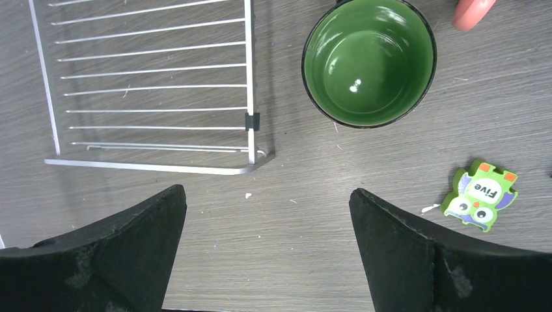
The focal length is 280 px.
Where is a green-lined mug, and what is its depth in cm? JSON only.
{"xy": [368, 63], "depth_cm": 31.0}
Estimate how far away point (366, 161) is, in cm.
34.2
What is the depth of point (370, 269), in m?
0.119
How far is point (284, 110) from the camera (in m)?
0.358
